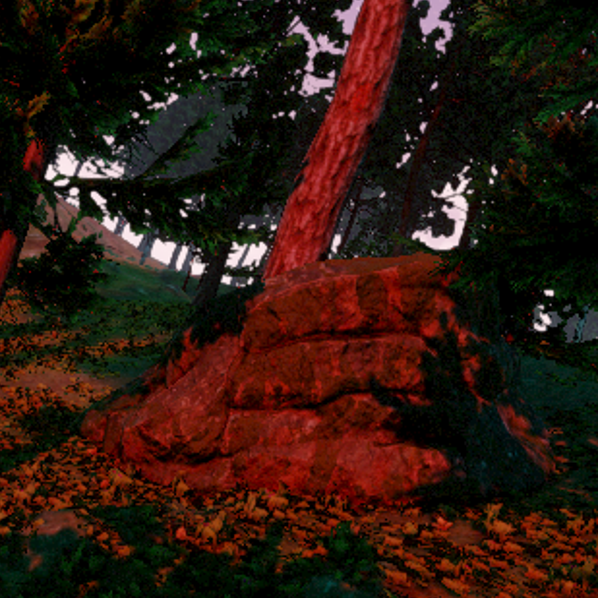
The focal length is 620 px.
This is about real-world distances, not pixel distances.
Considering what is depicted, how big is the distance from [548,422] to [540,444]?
269 cm

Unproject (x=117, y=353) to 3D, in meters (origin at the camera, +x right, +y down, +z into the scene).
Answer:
(-7.92, 2.38, 25.79)

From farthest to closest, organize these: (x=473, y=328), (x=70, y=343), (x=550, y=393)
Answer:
1. (x=70, y=343)
2. (x=550, y=393)
3. (x=473, y=328)

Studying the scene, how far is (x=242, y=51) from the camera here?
13.7 m

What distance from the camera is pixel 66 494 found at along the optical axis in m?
12.1

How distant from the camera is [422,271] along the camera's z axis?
13.5 m

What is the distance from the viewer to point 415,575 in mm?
8279

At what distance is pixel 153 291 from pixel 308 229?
28.0 m

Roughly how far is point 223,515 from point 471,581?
13.9 ft

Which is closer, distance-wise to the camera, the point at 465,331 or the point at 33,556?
the point at 33,556

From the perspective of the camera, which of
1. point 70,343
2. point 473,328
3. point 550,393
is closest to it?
point 473,328

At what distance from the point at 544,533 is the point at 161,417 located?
771 cm

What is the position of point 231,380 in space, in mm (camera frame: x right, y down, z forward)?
(-1533, 1795, 13340)

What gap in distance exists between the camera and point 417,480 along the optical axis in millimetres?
12364

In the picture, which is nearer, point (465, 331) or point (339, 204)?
point (465, 331)

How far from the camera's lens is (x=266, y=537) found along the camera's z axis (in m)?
10.5

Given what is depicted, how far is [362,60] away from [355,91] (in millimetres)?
827

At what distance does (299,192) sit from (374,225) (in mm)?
55370

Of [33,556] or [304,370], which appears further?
[304,370]

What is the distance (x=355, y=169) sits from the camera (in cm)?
1677

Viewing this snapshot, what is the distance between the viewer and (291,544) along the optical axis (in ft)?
34.1

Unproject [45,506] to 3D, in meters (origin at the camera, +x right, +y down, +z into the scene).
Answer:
(-4.96, 4.05, 11.34)

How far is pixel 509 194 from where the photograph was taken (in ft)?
58.1
